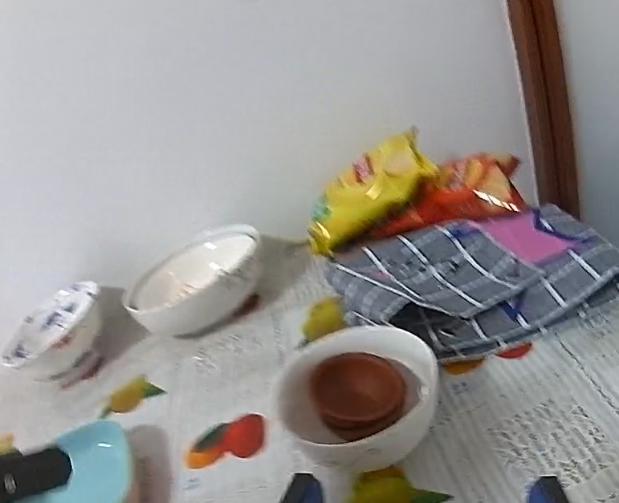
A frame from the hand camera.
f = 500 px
camera distance the brown bowls located at x=358, y=387 minus the white bowl located at x=372, y=441: 6.7 centimetres
Euclidean point x=401, y=381–the white bowl located at x=372, y=441: 7.1 centimetres
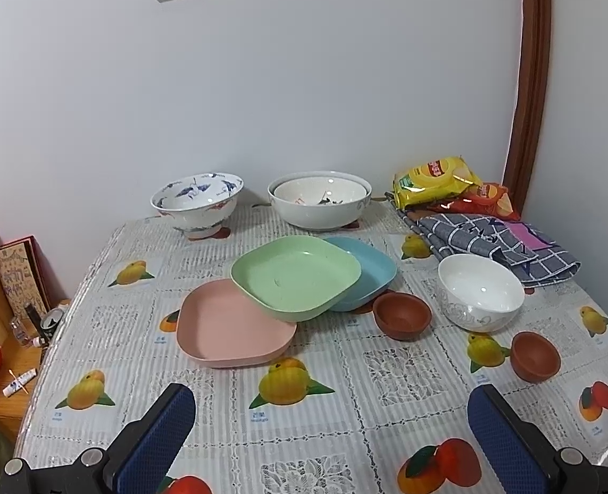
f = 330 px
Euclidean the square green plastic plate located at x=297, y=276–the white ceramic bowl located at x=480, y=291: 25.5 centimetres
